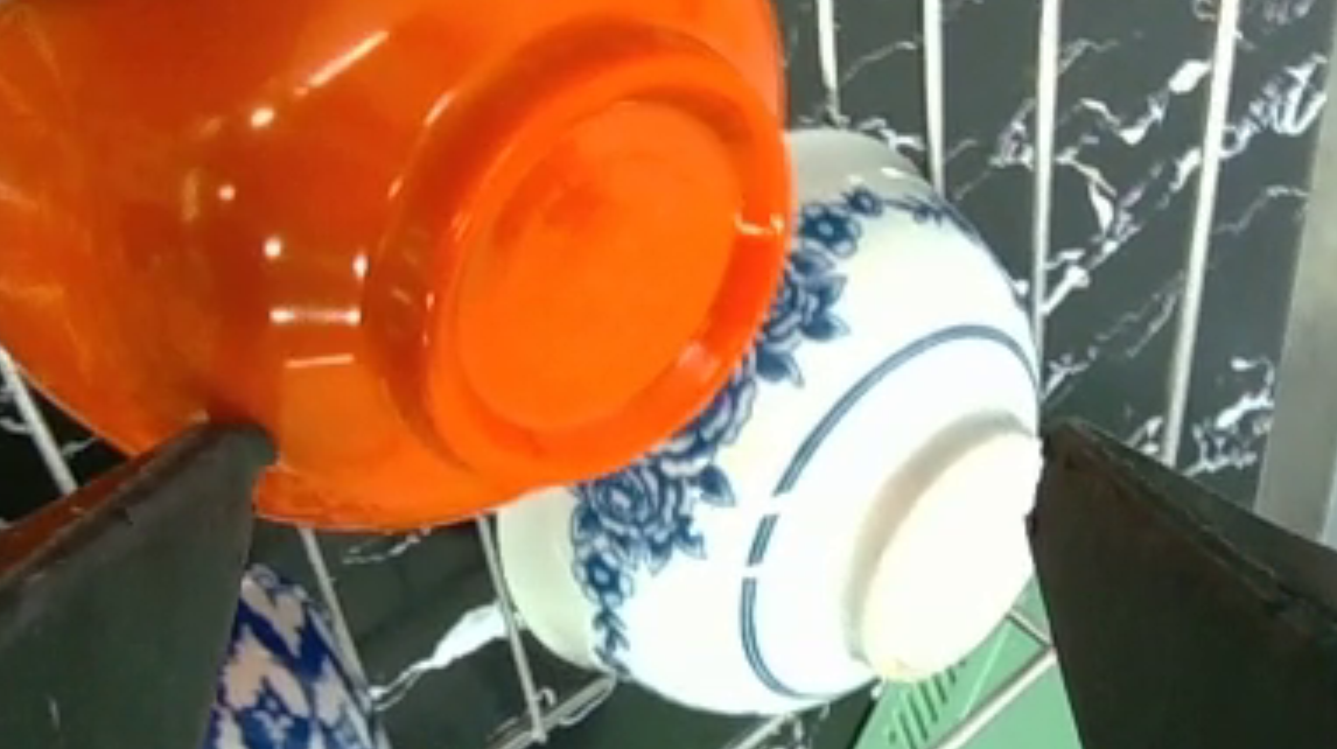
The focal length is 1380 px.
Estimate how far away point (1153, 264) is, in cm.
42.7
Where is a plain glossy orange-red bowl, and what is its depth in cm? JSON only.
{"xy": [369, 148], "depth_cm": 13.4}
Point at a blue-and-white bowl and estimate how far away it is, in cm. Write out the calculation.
Location: (820, 537)
Endpoints: (656, 690), (993, 256)
Size in the image = sqrt((993 - 656)^2 + (690 - 256)^2) = 549 px
Physical size ≈ 9.3 cm
Depth = focal length * physical size / size in the image = 1380 * 9.3 / 549 = 23.4 cm
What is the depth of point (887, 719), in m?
0.414
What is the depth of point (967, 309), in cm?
23.5
